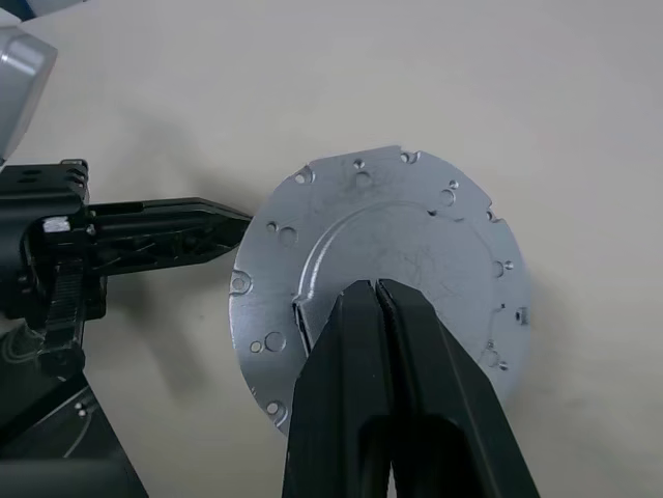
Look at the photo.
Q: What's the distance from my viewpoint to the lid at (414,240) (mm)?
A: 112
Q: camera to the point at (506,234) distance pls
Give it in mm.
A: 120
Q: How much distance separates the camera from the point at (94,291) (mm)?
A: 175
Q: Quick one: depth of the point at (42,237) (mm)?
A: 153
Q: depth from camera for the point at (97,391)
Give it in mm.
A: 192
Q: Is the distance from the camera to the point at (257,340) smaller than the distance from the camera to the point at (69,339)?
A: yep
